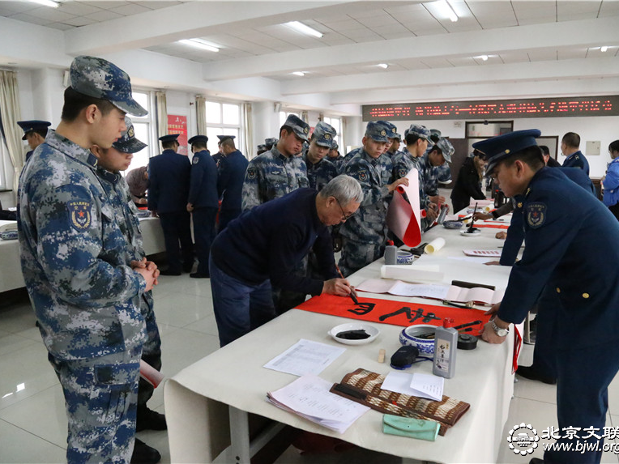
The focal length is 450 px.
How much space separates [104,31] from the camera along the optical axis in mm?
6512

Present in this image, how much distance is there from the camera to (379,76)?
35.6 ft

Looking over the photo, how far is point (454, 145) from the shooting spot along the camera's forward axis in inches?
586

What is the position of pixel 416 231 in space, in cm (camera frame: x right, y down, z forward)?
(76, -1, 320)

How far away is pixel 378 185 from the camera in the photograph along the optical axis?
331 centimetres

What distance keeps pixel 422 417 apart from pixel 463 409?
0.12 metres

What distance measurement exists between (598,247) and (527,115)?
11.2 meters

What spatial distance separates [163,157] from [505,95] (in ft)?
32.8

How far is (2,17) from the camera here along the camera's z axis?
6.23m

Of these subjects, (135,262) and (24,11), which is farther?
(24,11)

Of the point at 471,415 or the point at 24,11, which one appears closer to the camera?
the point at 471,415

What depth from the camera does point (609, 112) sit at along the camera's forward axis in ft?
33.3

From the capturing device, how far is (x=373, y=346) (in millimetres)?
1669

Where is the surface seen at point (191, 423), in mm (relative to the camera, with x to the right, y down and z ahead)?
(-383, 622, 1474)

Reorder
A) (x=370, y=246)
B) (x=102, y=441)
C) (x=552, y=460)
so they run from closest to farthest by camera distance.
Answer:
(x=102, y=441), (x=552, y=460), (x=370, y=246)

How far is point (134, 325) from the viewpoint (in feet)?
4.85

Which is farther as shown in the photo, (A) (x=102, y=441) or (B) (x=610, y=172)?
(B) (x=610, y=172)

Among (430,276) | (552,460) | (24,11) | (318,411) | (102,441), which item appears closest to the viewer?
(318,411)

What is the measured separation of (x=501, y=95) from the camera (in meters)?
12.0

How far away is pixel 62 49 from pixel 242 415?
7.46 meters

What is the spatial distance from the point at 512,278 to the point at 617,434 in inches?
45.0

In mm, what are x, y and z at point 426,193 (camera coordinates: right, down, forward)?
(1283, -426, 4911)

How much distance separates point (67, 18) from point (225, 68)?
3399 mm
